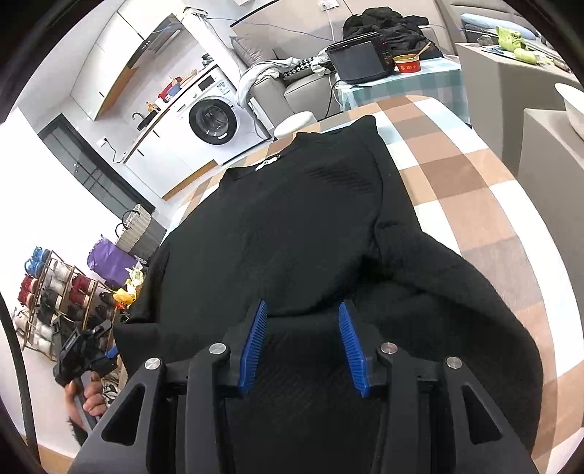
Estimate the camera's range to the spot at 390,203. In mm, please. No need to be exact.
Answer:
224 mm.
Along the viewing direction, how far away is the spot at 377,299? In mm, please. No need to be exact.
Answer:
180 mm.
Estimate the extra distance from the camera to the spot at 211,186 compared with the spot at 245,352. In mm, please. No need to be exact.
Answer:
491 mm.
